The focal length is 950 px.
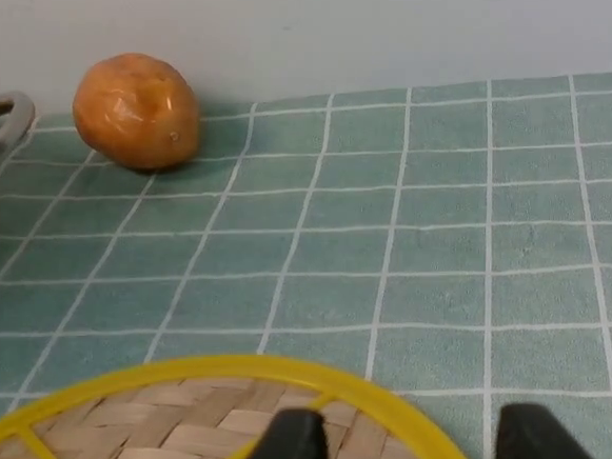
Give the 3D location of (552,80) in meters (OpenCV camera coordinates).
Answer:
(0.141, -0.086, 0.540)

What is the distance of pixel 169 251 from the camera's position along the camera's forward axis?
46.2cm

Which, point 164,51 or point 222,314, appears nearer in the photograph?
point 222,314

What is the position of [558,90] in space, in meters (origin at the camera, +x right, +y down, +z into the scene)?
(0.142, -0.079, 0.529)

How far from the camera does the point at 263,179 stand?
0.509m

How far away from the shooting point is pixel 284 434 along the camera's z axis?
0.106 metres

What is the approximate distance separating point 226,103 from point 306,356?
25.4 cm

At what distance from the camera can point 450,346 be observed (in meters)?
0.365

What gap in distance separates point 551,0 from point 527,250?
0.571 ft

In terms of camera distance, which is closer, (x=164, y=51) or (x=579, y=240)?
(x=579, y=240)

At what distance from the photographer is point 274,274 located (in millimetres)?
429

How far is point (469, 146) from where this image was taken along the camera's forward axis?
49.6 cm

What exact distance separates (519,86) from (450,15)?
0.057 meters

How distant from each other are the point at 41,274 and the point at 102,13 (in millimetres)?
182

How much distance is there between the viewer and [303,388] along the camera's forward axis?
0.344 meters

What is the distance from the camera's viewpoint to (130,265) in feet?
1.501

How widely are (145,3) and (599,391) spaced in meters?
0.355

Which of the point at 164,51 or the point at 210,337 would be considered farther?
the point at 164,51

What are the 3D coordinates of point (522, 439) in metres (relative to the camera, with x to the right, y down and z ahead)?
(0.023, 0.023, 0.102)

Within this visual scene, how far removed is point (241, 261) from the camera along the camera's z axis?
0.443m

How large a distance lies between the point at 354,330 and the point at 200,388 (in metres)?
0.068
